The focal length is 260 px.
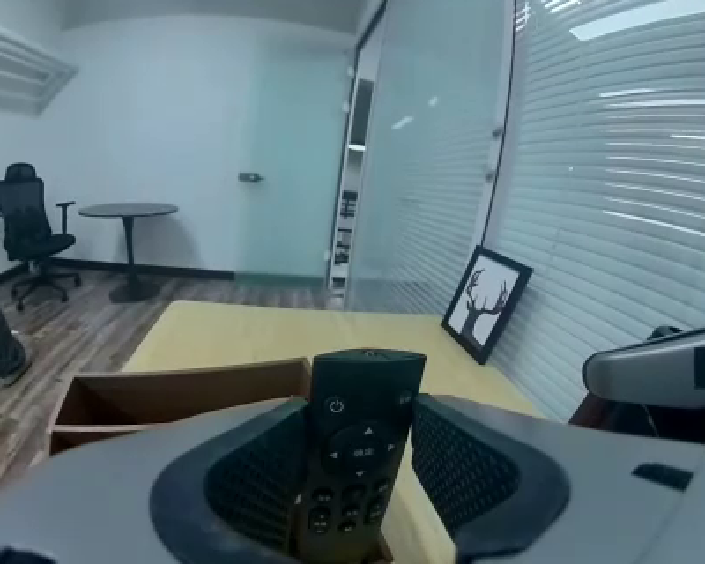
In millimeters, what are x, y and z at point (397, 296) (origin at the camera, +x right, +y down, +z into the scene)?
(171, 59, 1008)

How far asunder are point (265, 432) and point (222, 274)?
8.938ft

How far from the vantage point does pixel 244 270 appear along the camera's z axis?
2537 mm

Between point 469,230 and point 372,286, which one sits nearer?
point 469,230

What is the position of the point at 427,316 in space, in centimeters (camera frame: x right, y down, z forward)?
(18.7, 8.8, 65.2)

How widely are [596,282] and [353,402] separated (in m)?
0.45

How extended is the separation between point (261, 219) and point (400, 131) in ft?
5.79

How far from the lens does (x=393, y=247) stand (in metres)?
1.05

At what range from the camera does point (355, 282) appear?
161.3 centimetres

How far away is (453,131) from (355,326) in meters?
0.59

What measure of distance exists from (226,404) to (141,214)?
2108mm

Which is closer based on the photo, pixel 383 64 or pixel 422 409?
pixel 422 409

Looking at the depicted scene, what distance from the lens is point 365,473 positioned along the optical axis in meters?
0.10

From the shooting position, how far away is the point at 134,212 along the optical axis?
1644 millimetres

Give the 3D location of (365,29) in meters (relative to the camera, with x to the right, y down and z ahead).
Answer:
(0.088, -2.047, 1.624)

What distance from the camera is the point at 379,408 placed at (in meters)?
0.10

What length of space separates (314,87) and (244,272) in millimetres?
1896

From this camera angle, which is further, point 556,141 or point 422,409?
point 556,141

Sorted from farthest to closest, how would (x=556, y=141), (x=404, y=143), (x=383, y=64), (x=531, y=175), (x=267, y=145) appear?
1. (x=267, y=145)
2. (x=383, y=64)
3. (x=404, y=143)
4. (x=531, y=175)
5. (x=556, y=141)

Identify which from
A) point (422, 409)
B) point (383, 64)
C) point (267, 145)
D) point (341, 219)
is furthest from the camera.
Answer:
point (341, 219)

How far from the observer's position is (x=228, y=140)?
6.854ft

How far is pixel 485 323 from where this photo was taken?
0.49 m

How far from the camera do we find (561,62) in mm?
318
